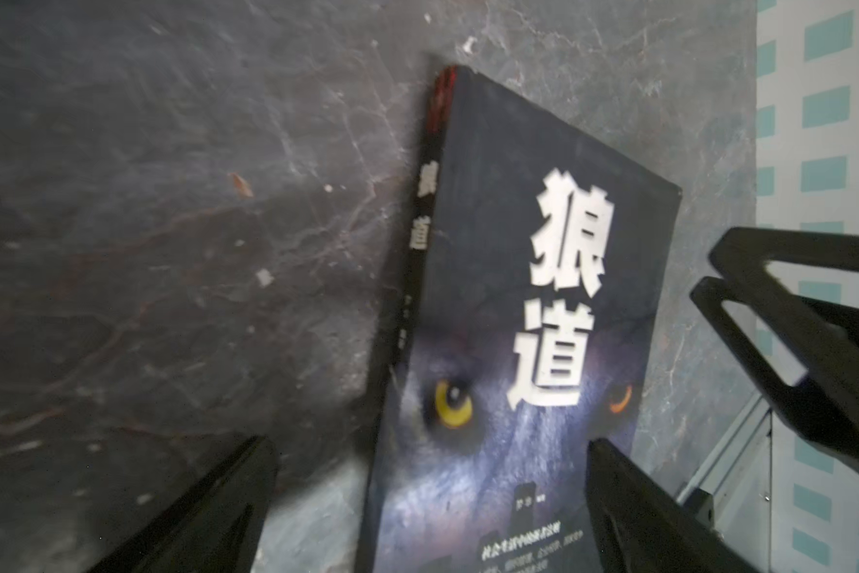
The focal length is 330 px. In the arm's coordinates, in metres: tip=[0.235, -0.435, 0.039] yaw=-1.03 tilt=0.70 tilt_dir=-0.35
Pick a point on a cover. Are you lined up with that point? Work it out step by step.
Cover: pixel (541, 231)
Going straight down, the gripper lands at: (397, 435)
Offset right in the image ≈ 0.063 m
Offset up in the image ≈ 0.064 m
Image right, in the arm's axes = (cos(yaw), sin(yaw)) = (cos(-1.03), sin(-1.03)) = (0.515, -0.857)
Image up, in the arm's axes = (-sin(yaw), cos(yaw)) = (0.857, 0.515)
Move = offset right · image right + offset up · image up = 0.063 · (0.515, -0.857) + 0.064 · (0.857, 0.515) = (0.087, -0.021) m
New position = tip + move = (0.235, -0.435) + (0.087, -0.021) = (0.322, -0.456) m
Length of the move = √(0.087² + (-0.021)²) = 0.089 m
Lined up (within 0.02 m)? 0.089 ≥ 0.02, so no
